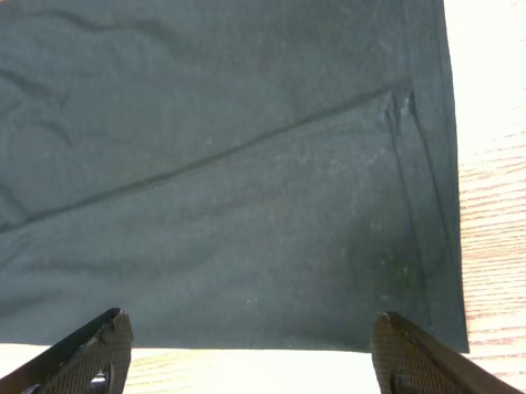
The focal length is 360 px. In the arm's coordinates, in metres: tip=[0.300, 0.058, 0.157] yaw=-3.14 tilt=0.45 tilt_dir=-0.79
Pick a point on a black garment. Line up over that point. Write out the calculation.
Black garment: at (178, 155)
Where the gripper would land: (327, 222)
Gap right in the image ~ -0.119 m
Gap up in the image ~ 0.045 m
Image right, in the arm's axes = (cos(yaw), sin(yaw)) = (cos(-3.14), sin(-3.14)) = (-1.000, -0.002)
Image up, in the arm's axes = (-sin(yaw), cos(yaw)) = (0.002, -1.000)
Move = gap right * image right + gap up * image up = -0.119 * (-1.000, -0.002) + 0.045 * (0.002, -1.000) = (0.119, -0.045) m
New position = tip + move = (0.300, 0.058) + (0.119, -0.045) = (0.419, 0.013) m
Length of the move = sqrt(0.119**2 + (-0.045)**2) = 0.127 m
Lined up already (within 0.02 m)? 0.127 >= 0.02, so no
